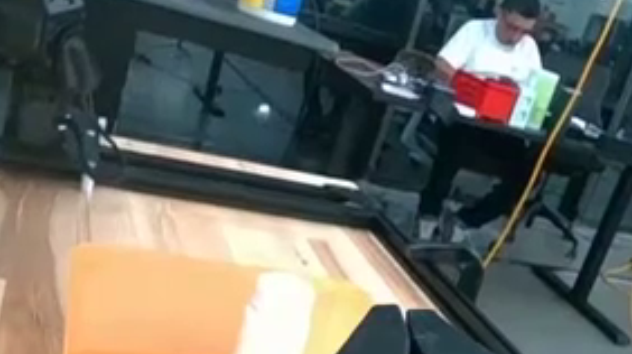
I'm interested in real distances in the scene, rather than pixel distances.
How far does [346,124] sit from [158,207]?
1994 millimetres

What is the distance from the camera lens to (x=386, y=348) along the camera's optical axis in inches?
3.46

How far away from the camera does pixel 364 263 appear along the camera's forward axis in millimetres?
728

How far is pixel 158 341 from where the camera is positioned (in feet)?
1.507

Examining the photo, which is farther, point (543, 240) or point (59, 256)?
point (543, 240)

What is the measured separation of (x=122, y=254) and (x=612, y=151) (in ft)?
9.423

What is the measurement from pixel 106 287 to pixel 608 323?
3148 millimetres

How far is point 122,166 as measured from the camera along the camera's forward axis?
2.459 ft

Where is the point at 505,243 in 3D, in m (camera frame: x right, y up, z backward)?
(0.938, -0.330, -3.551)

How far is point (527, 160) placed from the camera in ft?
9.670

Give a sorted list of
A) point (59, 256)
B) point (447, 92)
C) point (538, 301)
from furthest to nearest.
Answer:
point (538, 301) > point (447, 92) > point (59, 256)

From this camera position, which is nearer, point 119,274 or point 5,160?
point 119,274

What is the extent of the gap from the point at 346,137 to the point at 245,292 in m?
2.221

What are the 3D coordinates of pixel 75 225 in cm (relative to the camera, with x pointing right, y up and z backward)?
(-20.1, -4.1, -61.6)

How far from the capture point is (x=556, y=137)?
289.9cm

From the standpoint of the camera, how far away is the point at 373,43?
11.798ft

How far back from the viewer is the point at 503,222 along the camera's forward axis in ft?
11.938

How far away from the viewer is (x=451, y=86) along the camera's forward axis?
2.695 meters

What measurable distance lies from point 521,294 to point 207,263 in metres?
3.110

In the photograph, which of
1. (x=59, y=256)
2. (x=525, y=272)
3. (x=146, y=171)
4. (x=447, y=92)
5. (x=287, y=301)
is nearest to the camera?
(x=287, y=301)

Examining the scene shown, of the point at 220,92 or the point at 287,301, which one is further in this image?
the point at 220,92

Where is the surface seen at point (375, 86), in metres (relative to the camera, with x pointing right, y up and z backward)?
(0.205, 0.305, -2.487)

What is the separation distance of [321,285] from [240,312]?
5.5cm
